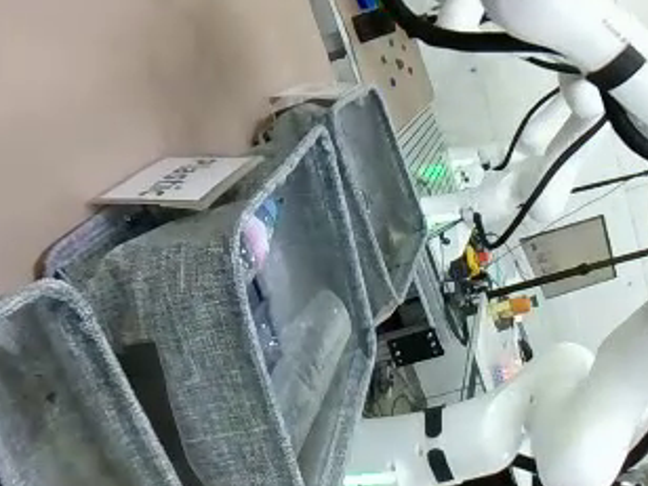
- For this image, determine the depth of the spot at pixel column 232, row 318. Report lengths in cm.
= 39.3
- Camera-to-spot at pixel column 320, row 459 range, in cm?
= 54.4
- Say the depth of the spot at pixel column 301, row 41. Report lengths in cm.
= 101.1
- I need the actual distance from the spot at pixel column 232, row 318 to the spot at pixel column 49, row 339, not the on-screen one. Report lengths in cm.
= 9.7
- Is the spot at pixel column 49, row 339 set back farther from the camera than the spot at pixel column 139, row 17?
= no
